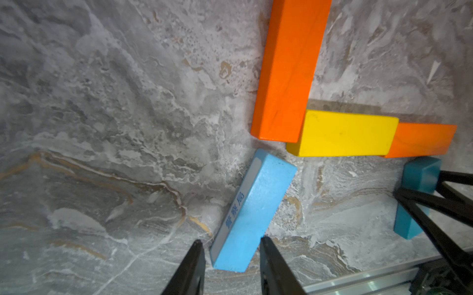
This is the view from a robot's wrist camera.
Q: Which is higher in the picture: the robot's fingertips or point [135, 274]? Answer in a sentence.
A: In the picture, the robot's fingertips appear higher than point [135, 274].
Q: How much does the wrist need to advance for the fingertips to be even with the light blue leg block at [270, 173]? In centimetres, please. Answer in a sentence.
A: Looking down the gripper's axis, the fingertips are behind the light blue leg block at [270, 173] by 2.9 cm.
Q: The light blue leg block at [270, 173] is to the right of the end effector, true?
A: Yes
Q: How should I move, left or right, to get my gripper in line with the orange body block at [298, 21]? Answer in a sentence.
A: Relative to the end effector, the orange body block at [298, 21] falls on the right.
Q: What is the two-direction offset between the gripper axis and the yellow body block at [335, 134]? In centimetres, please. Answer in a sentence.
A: Aligning the claw with the yellow body block at [335, 134] in the tool frame takes 7.3 cm right and 4.5 cm up.
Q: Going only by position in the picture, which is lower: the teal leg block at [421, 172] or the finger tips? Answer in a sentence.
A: The finger tips are lower in the picture.
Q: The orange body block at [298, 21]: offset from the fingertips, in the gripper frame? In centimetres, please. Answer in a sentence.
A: The TCP reaches the orange body block at [298, 21] after a tool-frame translation of 3.5 cm right, 10.6 cm up and 4.5 cm forward.
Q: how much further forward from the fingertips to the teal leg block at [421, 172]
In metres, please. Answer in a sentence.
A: For the fingertips to be even with the teal leg block at [421, 172], the arm must advance 0.074 m.
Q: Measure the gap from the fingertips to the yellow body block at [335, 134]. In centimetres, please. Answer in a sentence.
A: The yellow body block at [335, 134] lies roughly 9.7 cm from the fingertips.
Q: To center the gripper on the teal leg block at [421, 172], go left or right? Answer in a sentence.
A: The teal leg block at [421, 172] lies to the gripper's right.
